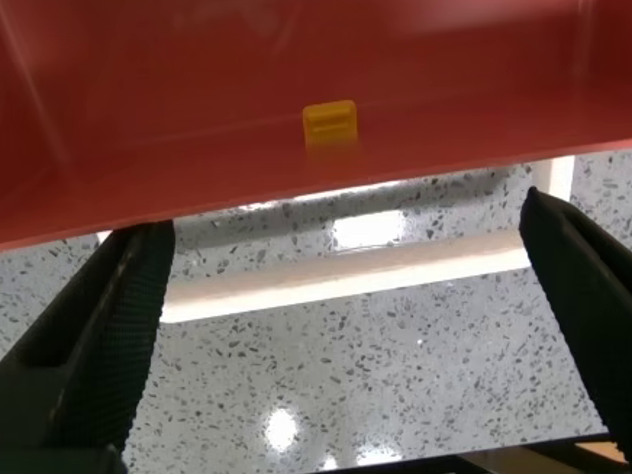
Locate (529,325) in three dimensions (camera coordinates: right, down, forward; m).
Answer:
(0.100, 0.041, 0.220)

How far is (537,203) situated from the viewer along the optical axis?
113mm

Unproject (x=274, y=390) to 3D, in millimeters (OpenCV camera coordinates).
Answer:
(-20, 74, 227)

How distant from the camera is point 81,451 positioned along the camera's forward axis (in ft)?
0.20

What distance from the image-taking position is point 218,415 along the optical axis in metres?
0.23

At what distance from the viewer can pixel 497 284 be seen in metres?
0.21

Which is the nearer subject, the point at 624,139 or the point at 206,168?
the point at 624,139

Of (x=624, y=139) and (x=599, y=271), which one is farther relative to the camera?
(x=624, y=139)

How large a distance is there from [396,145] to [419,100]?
0.160ft

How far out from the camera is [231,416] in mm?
232

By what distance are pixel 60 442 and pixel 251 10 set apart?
0.13m

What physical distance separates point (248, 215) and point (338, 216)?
0.117 feet

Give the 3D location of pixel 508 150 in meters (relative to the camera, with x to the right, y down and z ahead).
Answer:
(0.046, -0.021, 0.113)

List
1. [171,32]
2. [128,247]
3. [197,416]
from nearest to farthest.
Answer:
1. [128,247]
2. [171,32]
3. [197,416]

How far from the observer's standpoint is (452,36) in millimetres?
158

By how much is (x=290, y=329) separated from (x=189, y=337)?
0.148 ft

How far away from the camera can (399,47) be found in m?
0.16

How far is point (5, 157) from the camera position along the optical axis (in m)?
0.14

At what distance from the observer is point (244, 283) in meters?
0.17

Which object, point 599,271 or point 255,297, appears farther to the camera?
point 255,297

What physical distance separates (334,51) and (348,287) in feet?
0.27

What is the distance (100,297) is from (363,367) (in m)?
0.16

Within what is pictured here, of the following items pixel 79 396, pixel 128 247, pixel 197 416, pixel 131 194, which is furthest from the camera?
pixel 197 416
